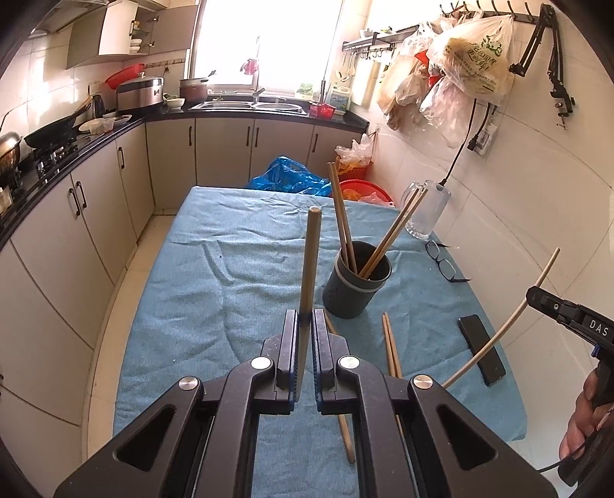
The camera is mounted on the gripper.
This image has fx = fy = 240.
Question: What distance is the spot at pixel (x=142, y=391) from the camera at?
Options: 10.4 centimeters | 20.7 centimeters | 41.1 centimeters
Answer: 20.7 centimeters

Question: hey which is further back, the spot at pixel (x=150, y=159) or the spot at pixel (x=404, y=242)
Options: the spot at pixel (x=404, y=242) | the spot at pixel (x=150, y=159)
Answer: the spot at pixel (x=150, y=159)

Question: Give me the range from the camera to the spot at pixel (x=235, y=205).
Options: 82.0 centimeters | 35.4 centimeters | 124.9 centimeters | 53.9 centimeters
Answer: 53.9 centimeters

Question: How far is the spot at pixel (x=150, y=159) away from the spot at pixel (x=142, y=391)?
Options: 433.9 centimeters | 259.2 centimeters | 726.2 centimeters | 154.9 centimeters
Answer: 154.9 centimeters

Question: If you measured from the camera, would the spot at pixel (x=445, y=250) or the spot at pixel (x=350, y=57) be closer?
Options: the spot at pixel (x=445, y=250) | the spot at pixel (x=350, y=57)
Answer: the spot at pixel (x=445, y=250)

